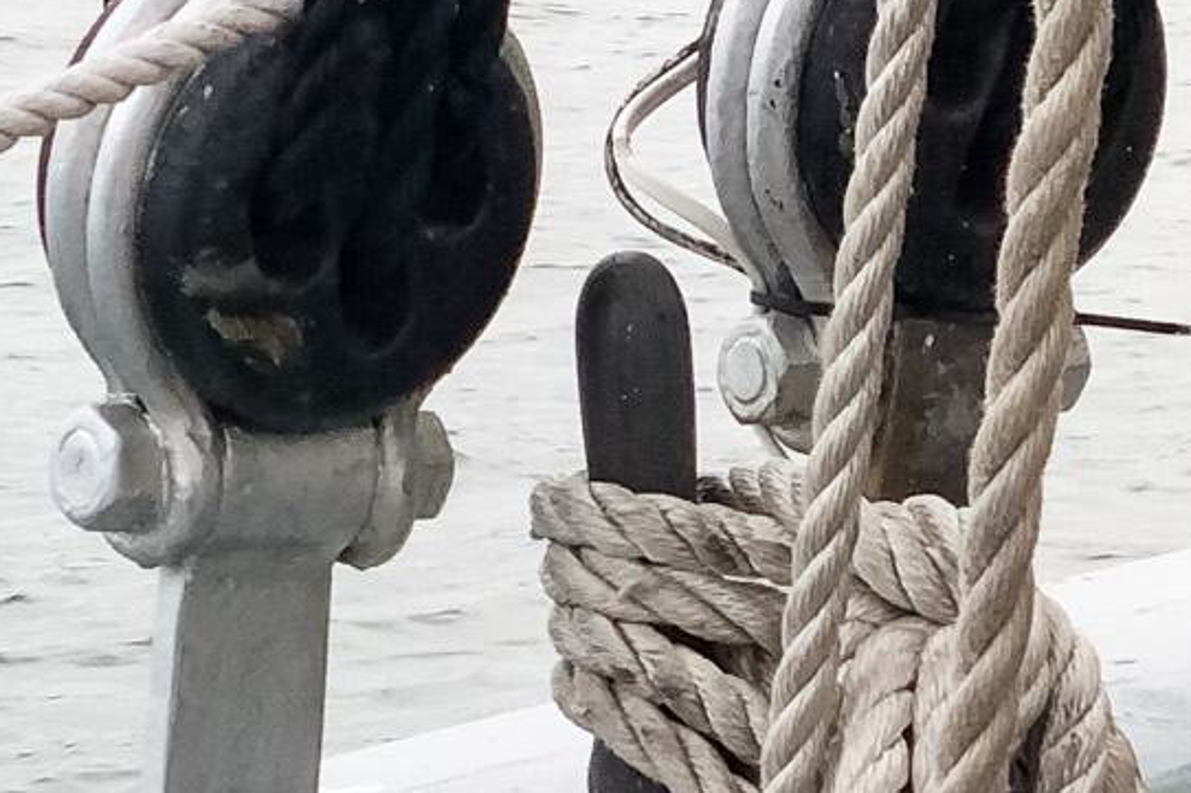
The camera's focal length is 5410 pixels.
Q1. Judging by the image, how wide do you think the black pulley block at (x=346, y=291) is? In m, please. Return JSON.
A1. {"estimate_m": 0.13}

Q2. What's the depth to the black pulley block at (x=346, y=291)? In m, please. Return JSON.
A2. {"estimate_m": 1.68}

